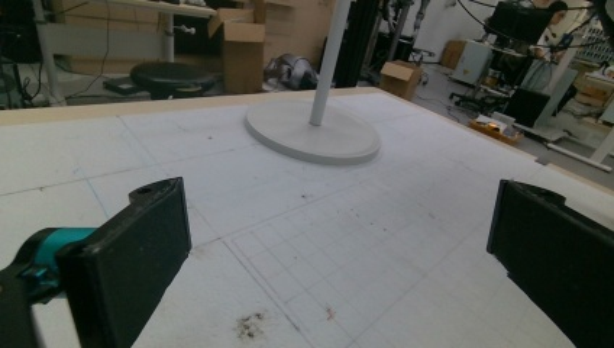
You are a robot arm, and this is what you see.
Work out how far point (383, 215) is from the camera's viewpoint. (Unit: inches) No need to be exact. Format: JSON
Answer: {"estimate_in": 13}
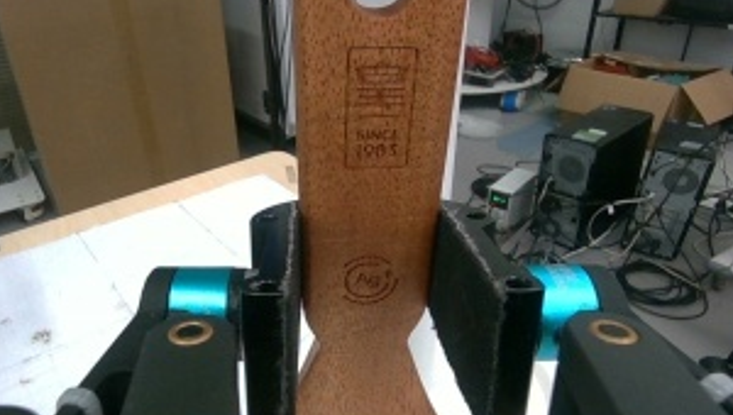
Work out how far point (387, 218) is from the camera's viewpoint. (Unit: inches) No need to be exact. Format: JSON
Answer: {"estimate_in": 4}
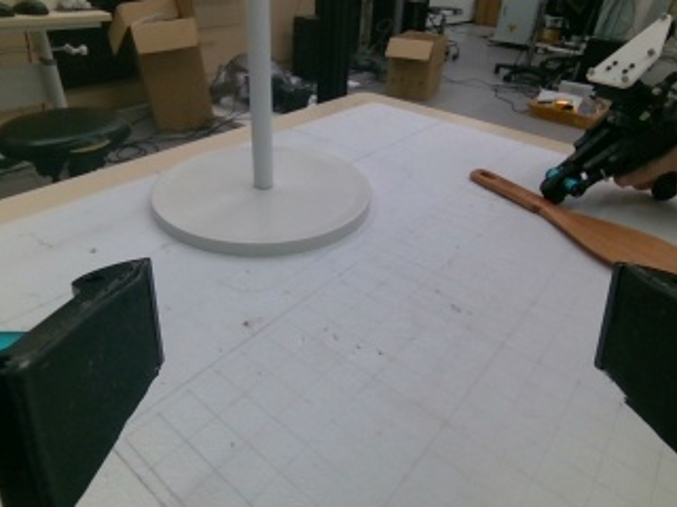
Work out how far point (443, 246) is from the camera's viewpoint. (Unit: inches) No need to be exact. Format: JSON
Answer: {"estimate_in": 16}
